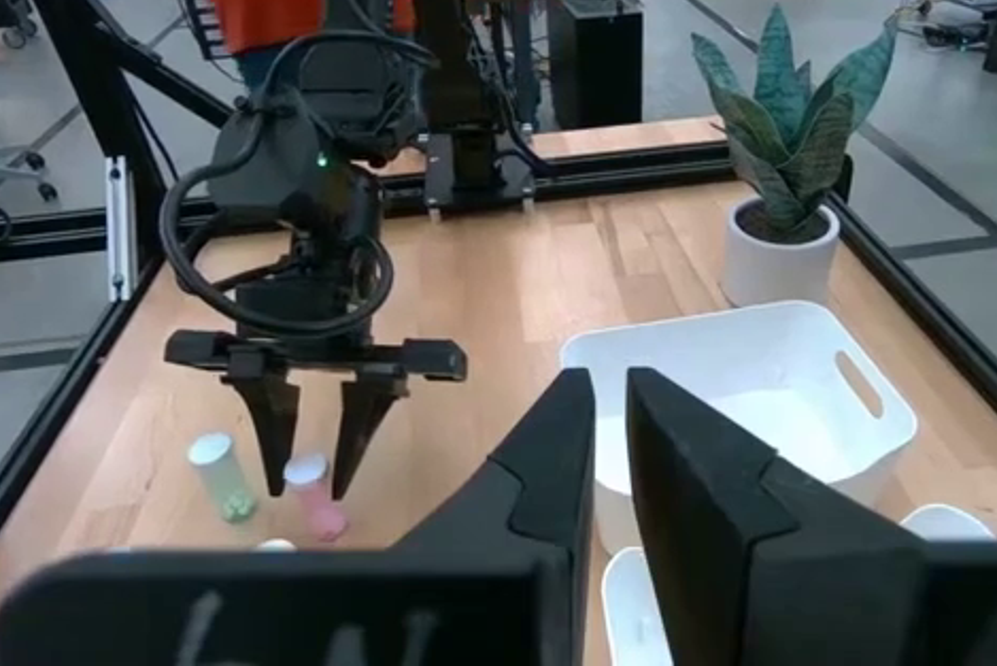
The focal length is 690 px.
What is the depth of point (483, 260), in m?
0.705
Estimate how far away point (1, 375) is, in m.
1.768
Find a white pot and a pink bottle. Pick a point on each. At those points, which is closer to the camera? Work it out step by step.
White pot: at (774, 271), depth ≈ 58.0 cm
Pink bottle: at (307, 467), depth ≈ 42.7 cm
Compare the depths: 42.7 < 58.0
Answer: pink bottle
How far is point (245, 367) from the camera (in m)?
0.404
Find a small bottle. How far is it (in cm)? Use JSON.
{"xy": [211, 456], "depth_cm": 42.9}
